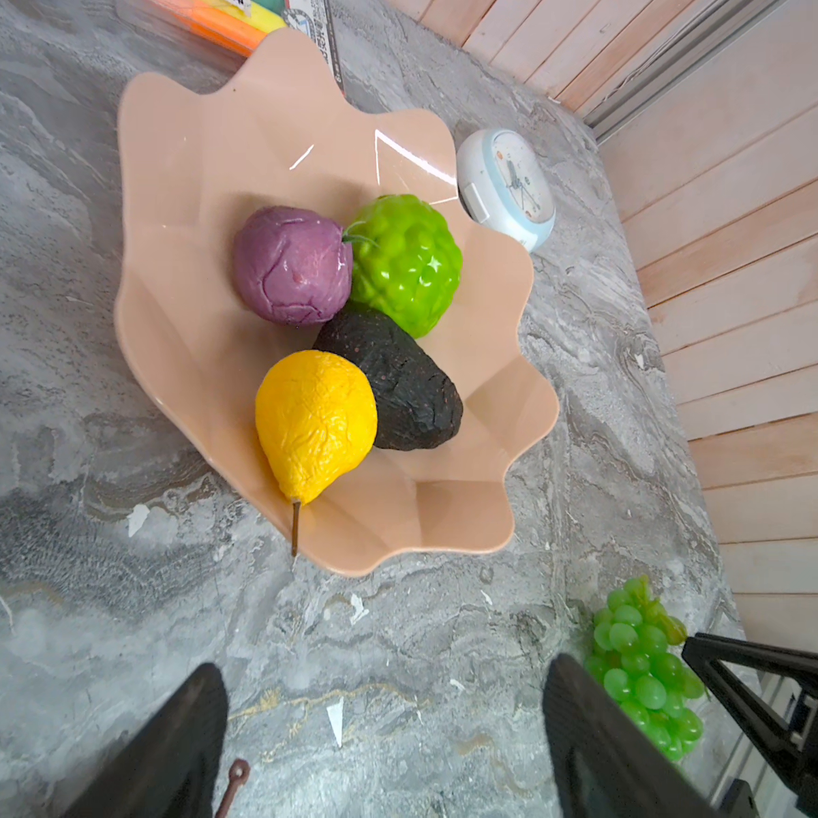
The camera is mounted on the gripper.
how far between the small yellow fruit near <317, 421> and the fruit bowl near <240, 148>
14 cm
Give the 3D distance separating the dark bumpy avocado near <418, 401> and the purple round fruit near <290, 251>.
9 cm
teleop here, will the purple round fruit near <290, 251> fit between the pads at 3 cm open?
no
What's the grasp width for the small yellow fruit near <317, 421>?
5 cm
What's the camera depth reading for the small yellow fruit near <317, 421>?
18 cm
